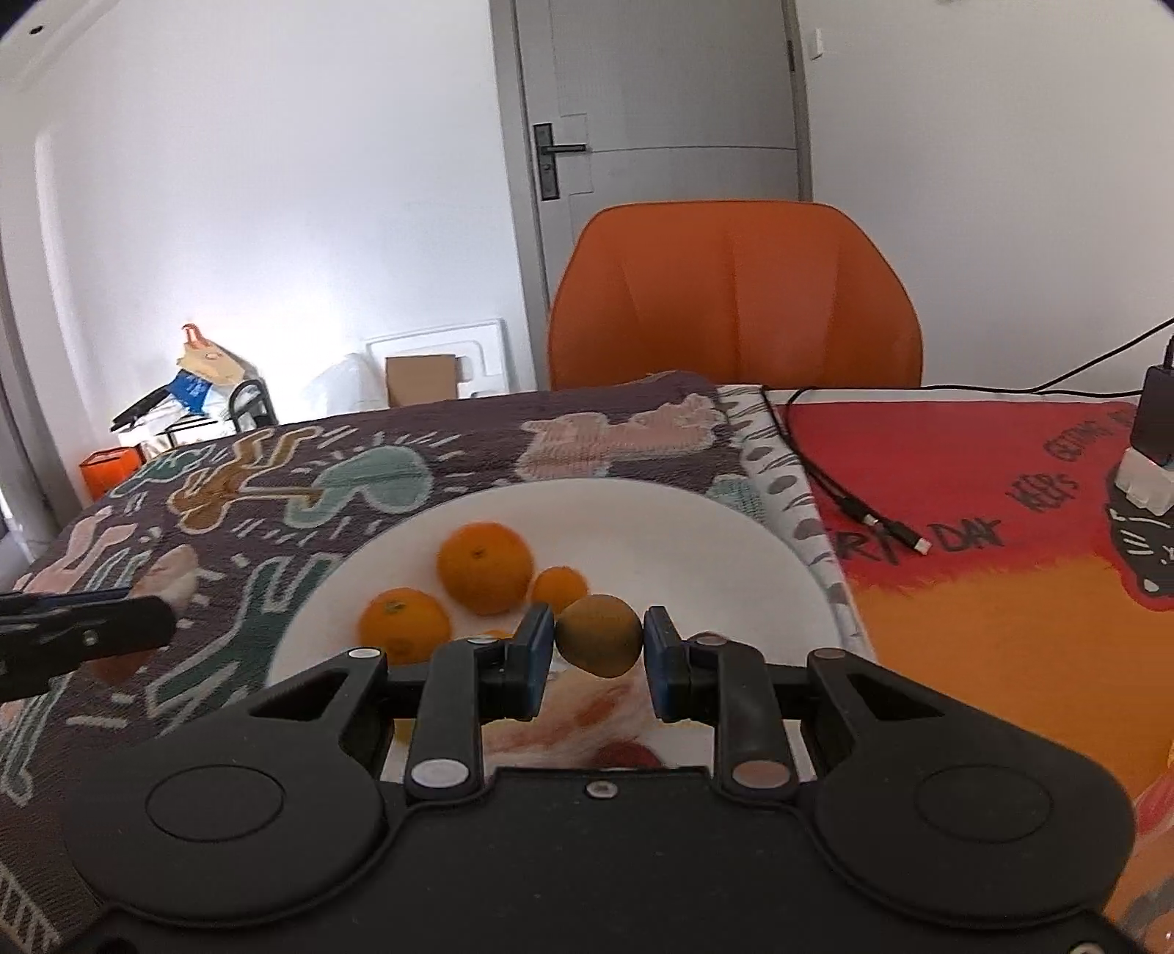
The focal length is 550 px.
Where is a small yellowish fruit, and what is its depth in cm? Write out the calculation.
Pixel: (599, 635)
Edge pixels: (599, 594), (599, 676)
Apparent span = 676 − 594 = 82 px
Actual span ≈ 2.0 cm
Distance = focal length × actual span / apparent span = 550 × 2.0 / 82 = 13.4 cm
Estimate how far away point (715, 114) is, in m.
1.302
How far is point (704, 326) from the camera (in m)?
0.688
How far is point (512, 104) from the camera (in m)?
1.285
